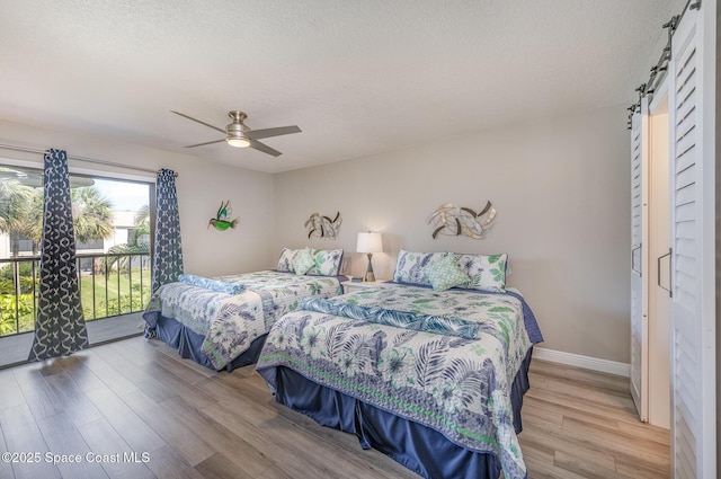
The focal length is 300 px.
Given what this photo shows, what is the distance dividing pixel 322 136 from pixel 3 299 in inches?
159

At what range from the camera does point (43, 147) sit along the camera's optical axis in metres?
3.17

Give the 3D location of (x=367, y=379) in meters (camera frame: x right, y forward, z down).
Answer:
(0.04, 1.78, 0.83)

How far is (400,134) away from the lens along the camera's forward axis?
3473mm

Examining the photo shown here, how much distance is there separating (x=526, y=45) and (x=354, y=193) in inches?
116

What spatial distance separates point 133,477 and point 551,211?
12.5 ft

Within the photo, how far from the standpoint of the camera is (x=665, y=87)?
1642 mm

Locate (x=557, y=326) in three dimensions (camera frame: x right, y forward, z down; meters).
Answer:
(2.00, 3.03, 0.88)

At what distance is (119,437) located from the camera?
6.28 feet

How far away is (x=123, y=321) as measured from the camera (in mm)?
4254

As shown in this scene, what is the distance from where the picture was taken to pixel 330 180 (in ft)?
15.7

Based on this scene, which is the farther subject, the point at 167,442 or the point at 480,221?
the point at 480,221

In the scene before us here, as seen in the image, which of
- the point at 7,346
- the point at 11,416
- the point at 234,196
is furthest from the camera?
the point at 234,196

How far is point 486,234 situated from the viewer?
3400mm

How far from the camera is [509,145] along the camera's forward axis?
10.6 ft

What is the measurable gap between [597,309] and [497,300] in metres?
1.12

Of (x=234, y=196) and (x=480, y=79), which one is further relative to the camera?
(x=234, y=196)

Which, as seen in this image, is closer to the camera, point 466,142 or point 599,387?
point 599,387

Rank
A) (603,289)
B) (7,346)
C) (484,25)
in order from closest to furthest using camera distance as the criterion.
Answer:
(484,25) < (603,289) < (7,346)

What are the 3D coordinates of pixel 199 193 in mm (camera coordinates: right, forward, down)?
(-2410, 4469, -693)

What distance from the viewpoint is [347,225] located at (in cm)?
461

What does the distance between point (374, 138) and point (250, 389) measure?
2930 millimetres

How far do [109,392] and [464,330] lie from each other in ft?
9.44
